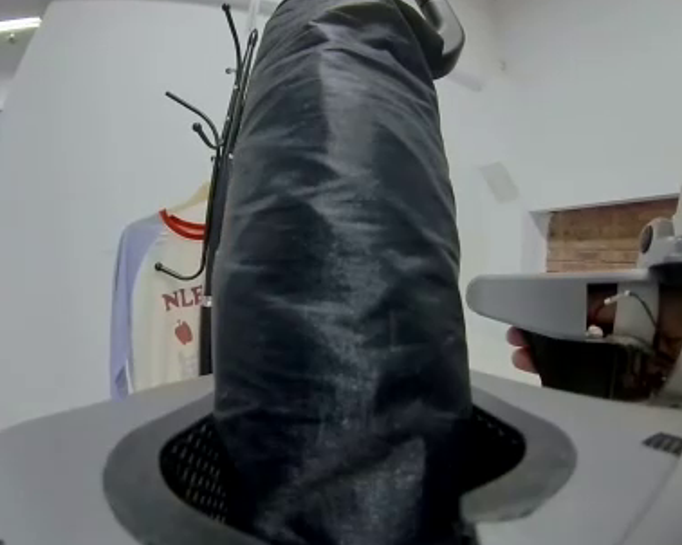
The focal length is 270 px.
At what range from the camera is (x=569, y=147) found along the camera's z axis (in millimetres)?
1049

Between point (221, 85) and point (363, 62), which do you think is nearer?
point (363, 62)

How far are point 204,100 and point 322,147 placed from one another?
118.5 centimetres

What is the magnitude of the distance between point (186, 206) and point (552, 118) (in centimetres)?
175.4

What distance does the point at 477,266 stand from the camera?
135.3 cm

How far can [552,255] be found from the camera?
127.7 cm

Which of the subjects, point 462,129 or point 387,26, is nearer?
point 387,26

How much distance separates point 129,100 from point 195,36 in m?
0.411

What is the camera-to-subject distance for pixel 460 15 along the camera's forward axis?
120.3 cm

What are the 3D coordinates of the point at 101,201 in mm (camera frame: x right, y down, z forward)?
(-897, -233, 804)

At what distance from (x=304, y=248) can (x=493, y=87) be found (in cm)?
191.6

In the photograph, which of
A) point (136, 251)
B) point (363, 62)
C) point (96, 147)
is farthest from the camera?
point (96, 147)

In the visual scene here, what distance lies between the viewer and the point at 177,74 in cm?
84.0

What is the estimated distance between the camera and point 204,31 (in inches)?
33.37

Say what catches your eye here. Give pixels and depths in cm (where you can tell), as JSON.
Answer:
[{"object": "umbrella", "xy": [334, 311], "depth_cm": 6.1}, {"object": "ceiling light", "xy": [6, 27]}]

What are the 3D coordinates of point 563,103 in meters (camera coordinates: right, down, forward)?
(1.205, -0.856, 1.027)

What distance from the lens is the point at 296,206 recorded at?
2.38 inches

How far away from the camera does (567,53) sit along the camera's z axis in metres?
0.931
